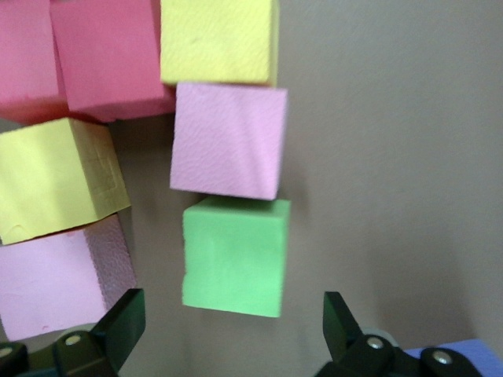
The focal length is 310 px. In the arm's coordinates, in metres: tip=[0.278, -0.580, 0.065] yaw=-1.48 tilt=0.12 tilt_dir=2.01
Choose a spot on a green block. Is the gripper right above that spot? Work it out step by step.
Green block: pixel (236, 255)
Going straight down, the gripper lands at: (237, 299)
Gap right in the picture ≈ -0.001 m
Gap up in the picture ≈ 0.026 m
Picture right, in the arm's axes = (cos(yaw), sin(yaw)) = (cos(-1.48), sin(-1.48)) = (0.091, -0.996)
Picture up, in the arm's axes = (-sin(yaw), cos(yaw)) = (0.996, 0.091)
Move = gap right * picture right + gap up * picture up = -0.001 * (0.091, -0.996) + 0.026 * (0.996, 0.091) = (0.026, 0.003) m
Target = tip + move = (0.278, -0.580) + (0.026, 0.003) = (0.304, -0.577) m
Length of the move = sqrt(0.026^2 + 0.003^2) = 0.026 m
Lined up (within 0.02 m)? 0.026 >= 0.02, so no
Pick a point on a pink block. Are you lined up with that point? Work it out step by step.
Pink block: pixel (228, 141)
Going straight down, the gripper lands at: (237, 299)
Gap right in the picture ≈ -0.004 m
Gap up in the picture ≈ 0.089 m
Picture right, in the arm's axes = (cos(yaw), sin(yaw)) = (cos(-1.48), sin(-1.48)) = (0.091, -0.996)
Picture up, in the arm's axes = (-sin(yaw), cos(yaw)) = (0.996, 0.091)
Move = gap right * picture right + gap up * picture up = -0.004 * (0.091, -0.996) + 0.089 * (0.996, 0.091) = (0.088, 0.012) m
Target = tip + move = (0.278, -0.580) + (0.088, 0.012) = (0.366, -0.568) m
Length of the move = sqrt(0.088^2 + 0.012^2) = 0.089 m
Lined up (within 0.02 m)? 0.089 >= 0.02, so no
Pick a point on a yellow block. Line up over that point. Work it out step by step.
Yellow block: pixel (218, 39)
Going straight down, the gripper lands at: (237, 299)
Gap right in the picture ≈ -0.006 m
Gap up in the picture ≈ 0.141 m
Picture right, in the arm's axes = (cos(yaw), sin(yaw)) = (cos(-1.48), sin(-1.48)) = (0.091, -0.996)
Picture up, in the arm's axes = (-sin(yaw), cos(yaw)) = (0.996, 0.091)
Move = gap right * picture right + gap up * picture up = -0.006 * (0.091, -0.996) + 0.141 * (0.996, 0.091) = (0.140, 0.019) m
Target = tip + move = (0.278, -0.580) + (0.140, 0.019) = (0.418, -0.561) m
Length of the move = sqrt(0.140^2 + 0.019^2) = 0.141 m
Lined up to begin with (within 0.02 m)? 0.141 >= 0.02, so no
